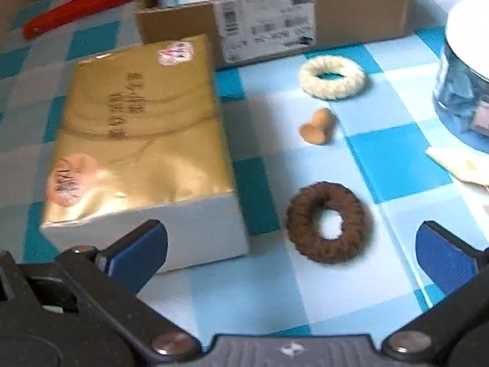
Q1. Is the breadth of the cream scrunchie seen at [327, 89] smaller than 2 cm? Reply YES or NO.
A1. NO

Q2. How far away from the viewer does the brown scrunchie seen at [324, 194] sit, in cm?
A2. approximately 22.5 cm

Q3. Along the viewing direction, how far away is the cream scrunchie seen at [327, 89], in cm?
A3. approximately 28.9 cm

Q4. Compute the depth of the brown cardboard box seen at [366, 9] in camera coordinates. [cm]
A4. approximately 31.9 cm

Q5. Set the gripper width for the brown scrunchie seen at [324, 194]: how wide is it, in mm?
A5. approximately 43 mm

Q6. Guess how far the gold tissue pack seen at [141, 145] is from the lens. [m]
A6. approximately 0.187 m

